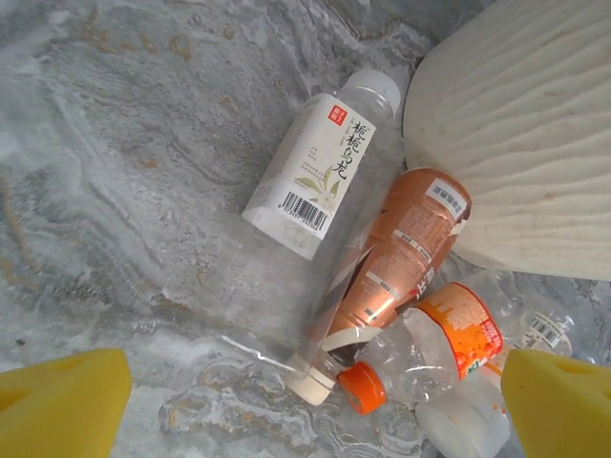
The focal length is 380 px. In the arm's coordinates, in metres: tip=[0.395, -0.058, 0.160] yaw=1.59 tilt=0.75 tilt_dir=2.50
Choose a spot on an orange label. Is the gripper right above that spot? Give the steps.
Orange label: pixel (474, 336)
Going straight down, the gripper lands at: (194, 316)
Error right in the image ≈ 0.176 m
Error up in the image ≈ -0.018 m
Image right, in the arm's axes = (cos(yaw), sin(yaw)) = (cos(1.59), sin(1.59)) = (-0.019, 1.000)
Image up, in the arm's axes = (-sin(yaw), cos(yaw)) = (-1.000, -0.019)
Move = error right × image right + error up × image up = 0.176 × (-0.019, 1.000) + (-0.018) × (-1.000, -0.019) = (0.015, 0.176) m
New position = tip + move = (0.395, -0.058) + (0.015, 0.176) = (0.410, 0.118) m
Length of the move = √(0.015² + 0.176²) = 0.177 m
Lined up (within 0.02 m)? 0.177 ≥ 0.02, so no
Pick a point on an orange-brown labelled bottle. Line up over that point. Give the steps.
Orange-brown labelled bottle: pixel (393, 262)
Going straight down, the gripper lands at: (194, 316)
Error right in the image ≈ 0.106 m
Error up in the image ≈ 0.031 m
Image right, in the arm's axes = (cos(yaw), sin(yaw)) = (cos(1.59), sin(1.59)) = (-0.019, 1.000)
Image up, in the arm's axes = (-sin(yaw), cos(yaw)) = (-1.000, -0.019)
Move = error right × image right + error up × image up = 0.106 × (-0.019, 1.000) + 0.031 × (-1.000, -0.019) = (-0.033, 0.105) m
New position = tip + move = (0.395, -0.058) + (-0.033, 0.105) = (0.362, 0.047) m
Length of the move = √((-0.033)² + 0.105²) = 0.110 m
Lined up to begin with (within 0.02 m)? 0.110 ≥ 0.02, so no
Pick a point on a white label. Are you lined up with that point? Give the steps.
White label: pixel (440, 190)
Going straight down, the gripper lands at: (194, 316)
Error right in the image ≈ 0.136 m
Error up in the image ≈ 0.076 m
Image right, in the arm's axes = (cos(yaw), sin(yaw)) = (cos(1.59), sin(1.59)) = (-0.019, 1.000)
Image up, in the arm's axes = (-sin(yaw), cos(yaw)) = (-1.000, -0.019)
Move = error right × image right + error up × image up = 0.136 × (-0.019, 1.000) + 0.076 × (-1.000, -0.019) = (-0.079, 0.135) m
New position = tip + move = (0.395, -0.058) + (-0.079, 0.135) = (0.316, 0.077) m
Length of the move = √((-0.079)² + 0.135²) = 0.156 m
Lined up (within 0.02 m)? 0.156 ≥ 0.02, so no
